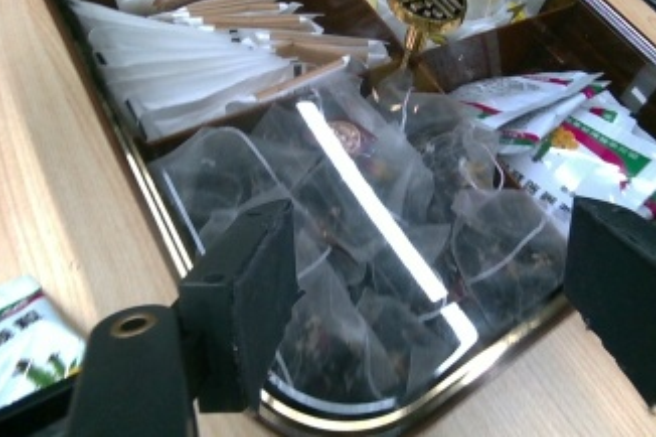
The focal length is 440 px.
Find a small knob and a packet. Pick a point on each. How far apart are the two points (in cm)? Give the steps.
Small knob: at (427, 5), depth ≈ 17.3 cm
Packet: at (25, 347), depth ≈ 14.8 cm
Difference across the image ≈ 18.9 cm
Depth difference = 17.3 − 14.8 = 2.5 cm
Distance = √(difference across the image² + depth difference²) = √(18.9² + 2.5²) = 19.1 cm
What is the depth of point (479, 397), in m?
0.186
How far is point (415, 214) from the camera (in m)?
0.158
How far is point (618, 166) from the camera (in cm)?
20.1
